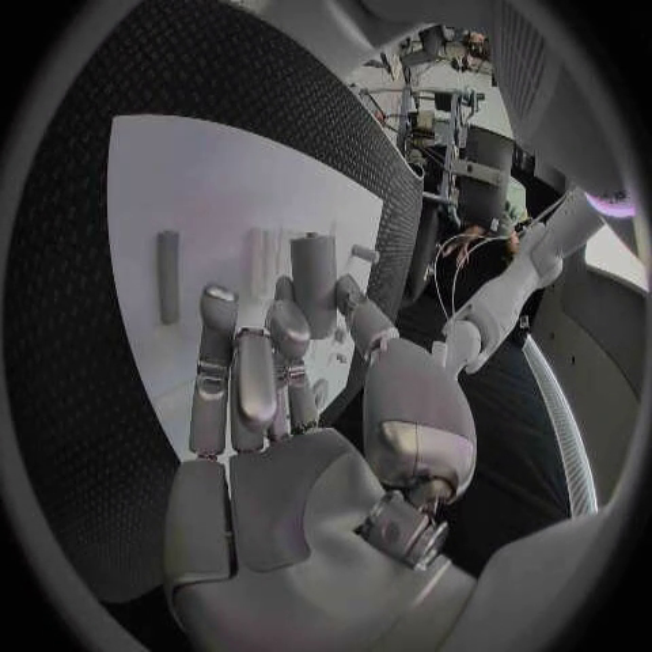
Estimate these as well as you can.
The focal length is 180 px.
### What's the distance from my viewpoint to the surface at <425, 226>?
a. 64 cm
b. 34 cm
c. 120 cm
c.

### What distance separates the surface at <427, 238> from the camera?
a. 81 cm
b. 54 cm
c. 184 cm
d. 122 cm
d.

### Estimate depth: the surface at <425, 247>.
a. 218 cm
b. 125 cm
b.

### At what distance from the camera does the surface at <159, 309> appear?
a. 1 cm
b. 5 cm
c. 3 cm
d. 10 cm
d.

